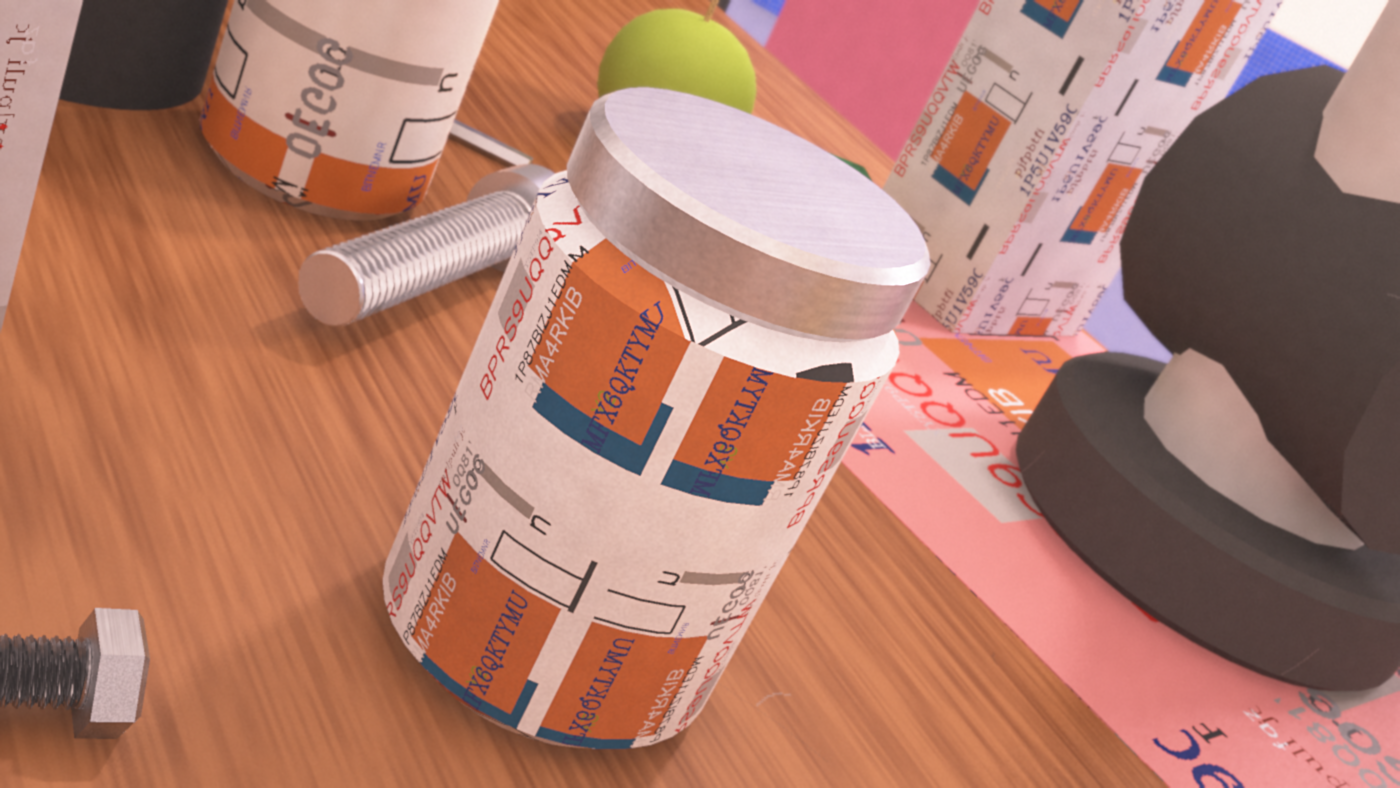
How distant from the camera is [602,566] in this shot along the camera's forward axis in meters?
0.268

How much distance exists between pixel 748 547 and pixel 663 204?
67 millimetres

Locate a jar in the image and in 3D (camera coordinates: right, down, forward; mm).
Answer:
(648,419), at (-9, 4, 254)

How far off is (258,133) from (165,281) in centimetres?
6.8

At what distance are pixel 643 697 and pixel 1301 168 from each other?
26.9cm

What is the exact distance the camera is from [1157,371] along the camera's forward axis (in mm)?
531

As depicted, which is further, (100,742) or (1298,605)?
(1298,605)

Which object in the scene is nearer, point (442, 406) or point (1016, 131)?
point (442, 406)

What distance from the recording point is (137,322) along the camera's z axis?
1.172ft

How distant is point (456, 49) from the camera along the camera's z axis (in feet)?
1.408

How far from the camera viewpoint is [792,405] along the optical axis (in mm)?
256

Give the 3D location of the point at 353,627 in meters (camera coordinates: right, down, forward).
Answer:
(-0.068, 0.046, 0.299)

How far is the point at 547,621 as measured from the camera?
274mm

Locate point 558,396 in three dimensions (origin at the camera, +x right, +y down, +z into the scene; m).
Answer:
(-0.024, 0.000, 0.259)

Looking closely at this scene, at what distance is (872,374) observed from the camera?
0.266 metres

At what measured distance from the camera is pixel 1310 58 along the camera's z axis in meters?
3.450

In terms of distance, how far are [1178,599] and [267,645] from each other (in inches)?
10.60

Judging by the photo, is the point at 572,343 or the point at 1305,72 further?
the point at 1305,72
